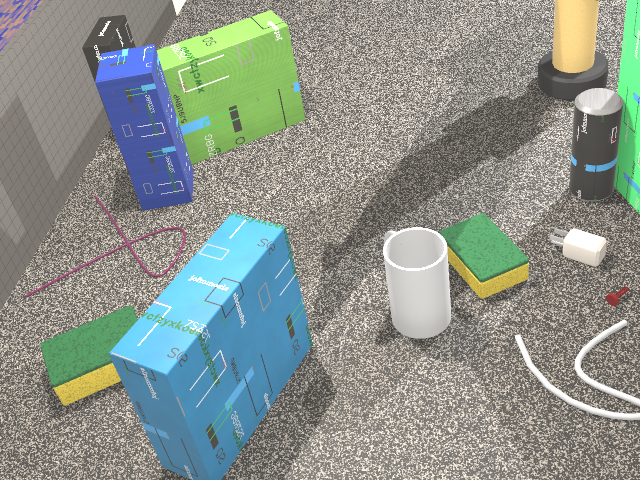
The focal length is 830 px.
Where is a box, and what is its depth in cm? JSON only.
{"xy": [233, 84], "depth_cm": 116.1}
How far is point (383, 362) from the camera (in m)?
0.881
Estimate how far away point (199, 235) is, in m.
1.083
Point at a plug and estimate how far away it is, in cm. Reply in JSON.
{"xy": [581, 246], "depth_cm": 93.0}
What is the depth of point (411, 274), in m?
0.835
